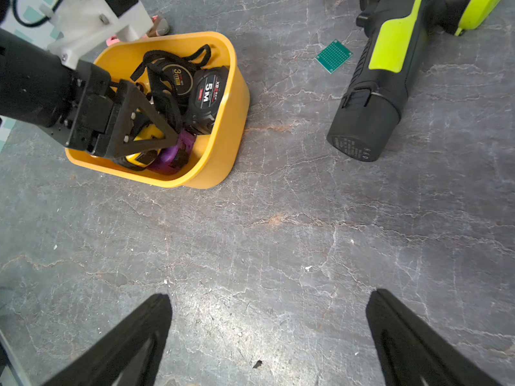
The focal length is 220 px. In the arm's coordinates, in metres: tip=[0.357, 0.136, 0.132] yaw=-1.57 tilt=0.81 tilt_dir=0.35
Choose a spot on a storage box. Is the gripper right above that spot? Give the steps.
Storage box: at (221, 146)
Spot straight below the gripper: (312, 280)
Gap right in the picture ≈ -0.079 m
Gap up in the picture ≈ 0.121 m
Picture right, in the arm's axes = (cos(yaw), sin(yaw)) = (cos(-1.57), sin(-1.57)) = (0.001, -1.000)
Picture up, in the arm's axes = (-sin(yaw), cos(yaw)) = (1.000, 0.001)
Move = gap right × picture right + gap up × picture up = -0.079 × (0.001, -1.000) + 0.121 × (1.000, 0.001) = (0.121, 0.079) m
Goal = tip + move = (0.357, 0.136) + (0.121, 0.079) = (0.478, 0.215) m
Length of the move = √(0.121² + 0.079²) = 0.145 m
Lined up (within 0.02 m)? 0.145 ≥ 0.02, so no
